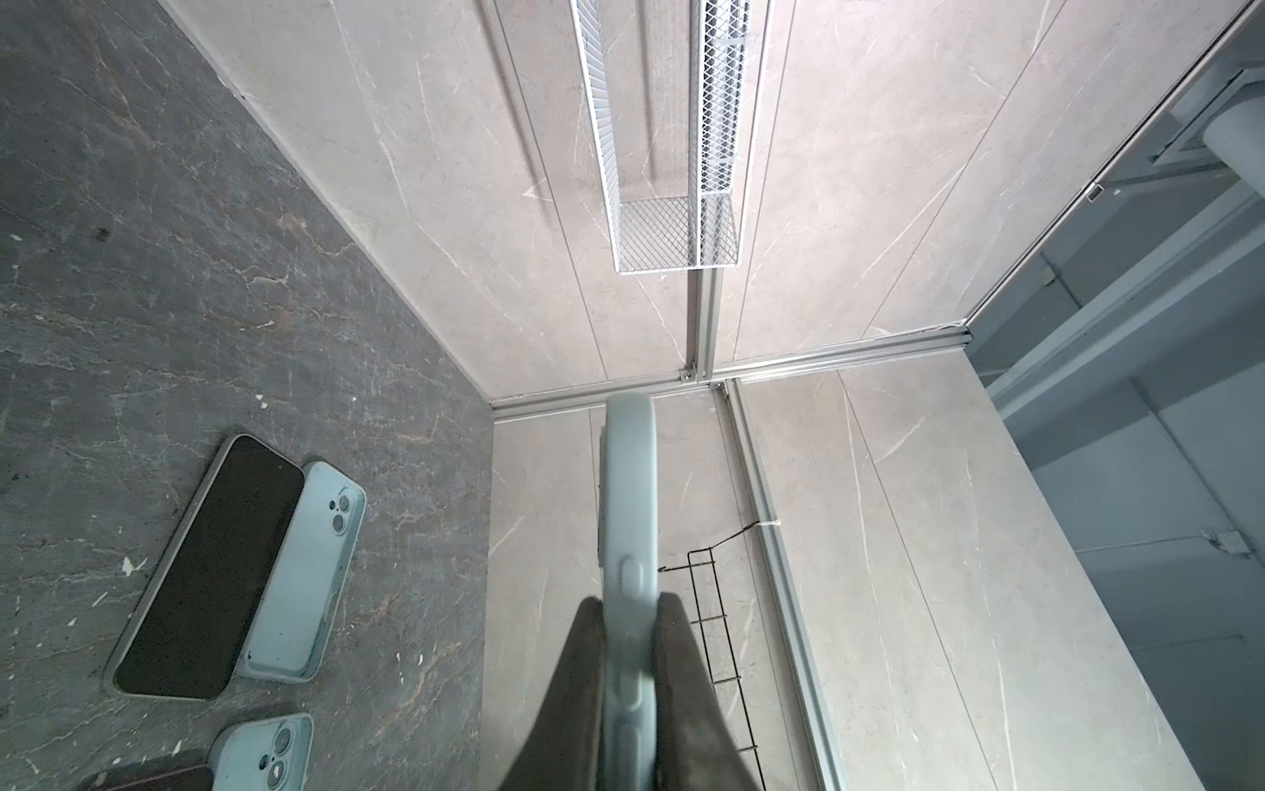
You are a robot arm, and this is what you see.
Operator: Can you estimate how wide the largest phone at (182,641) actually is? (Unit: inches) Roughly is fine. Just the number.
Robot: 3
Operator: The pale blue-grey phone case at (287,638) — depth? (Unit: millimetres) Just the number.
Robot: 336
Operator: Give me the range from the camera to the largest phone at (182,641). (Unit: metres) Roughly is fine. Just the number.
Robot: 0.26
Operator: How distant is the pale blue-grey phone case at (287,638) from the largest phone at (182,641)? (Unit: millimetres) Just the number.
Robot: 84
